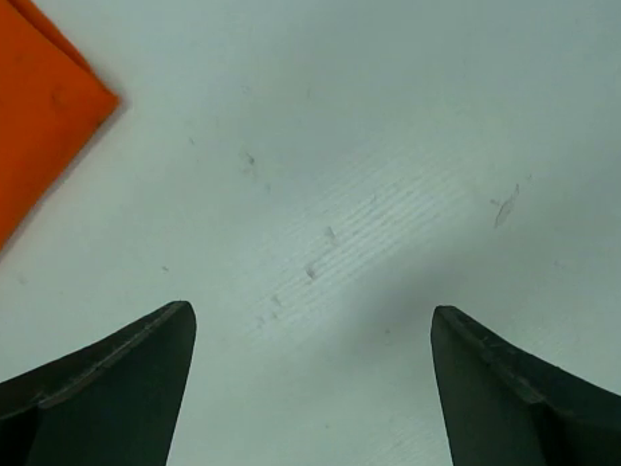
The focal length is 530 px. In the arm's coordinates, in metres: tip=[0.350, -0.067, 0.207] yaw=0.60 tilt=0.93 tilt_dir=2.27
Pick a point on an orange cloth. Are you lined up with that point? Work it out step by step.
Orange cloth: at (7, 102)
Spot straight below the gripper: (364, 292)
Offset right in the picture ~ -0.240 m
Offset up in the picture ~ 0.126 m
Picture right, in the arm's axes = (cos(yaw), sin(yaw)) = (cos(0.60), sin(0.60)) = (0.825, 0.565)
Picture up, in the arm's axes = (-sin(yaw), cos(yaw)) = (-0.565, 0.825)
Move = offset right * picture right + offset up * picture up = -0.240 * (0.825, 0.565) + 0.126 * (-0.565, 0.825) = (-0.269, -0.032) m
Goal = tip + move = (0.350, -0.067) + (-0.269, -0.032) = (0.081, -0.099) m
Distance to move = sqrt((-0.269)**2 + (-0.032)**2) = 0.271 m
Lined up (within 0.02 m)? 0.271 >= 0.02, so no
